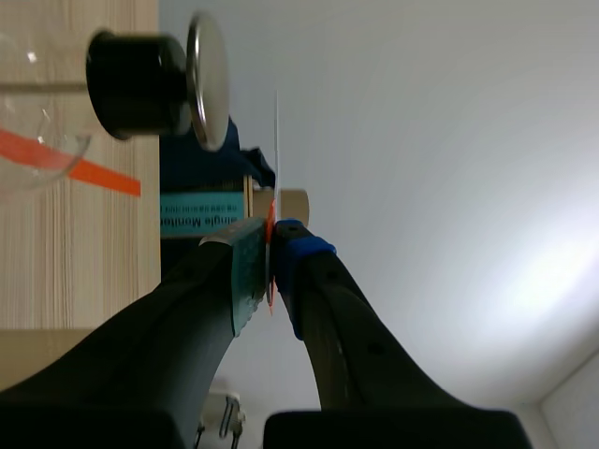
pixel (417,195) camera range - 1.202 m
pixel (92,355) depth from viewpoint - 0.061 m
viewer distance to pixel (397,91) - 0.982 m
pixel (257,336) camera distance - 1.776 m
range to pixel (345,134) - 1.060 m
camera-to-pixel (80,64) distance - 0.130 m
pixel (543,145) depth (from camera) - 1.092 m
